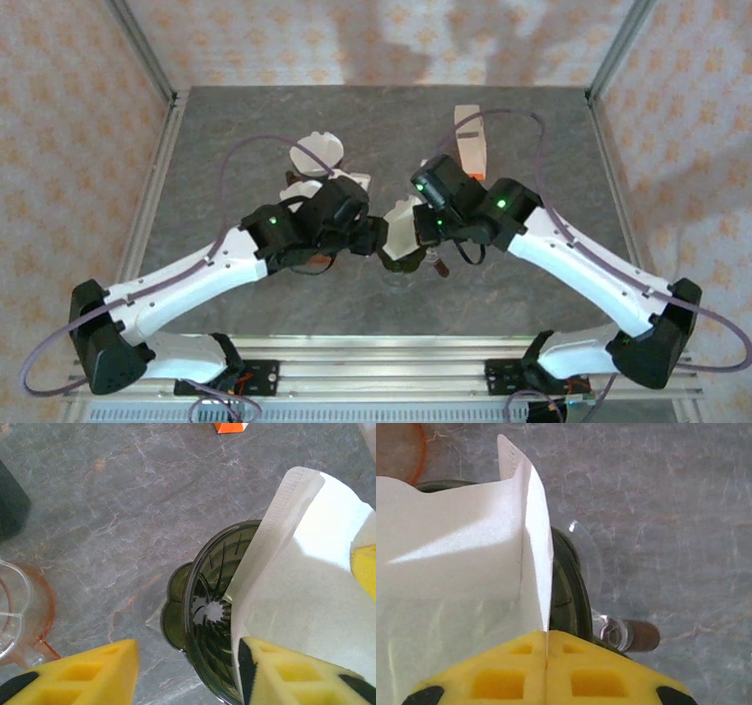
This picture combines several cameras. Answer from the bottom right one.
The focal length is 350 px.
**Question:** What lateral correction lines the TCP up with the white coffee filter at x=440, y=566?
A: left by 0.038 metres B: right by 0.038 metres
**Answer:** A

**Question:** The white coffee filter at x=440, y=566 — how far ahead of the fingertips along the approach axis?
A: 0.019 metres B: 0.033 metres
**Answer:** B

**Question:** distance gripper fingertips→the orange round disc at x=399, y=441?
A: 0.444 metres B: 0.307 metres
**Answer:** B

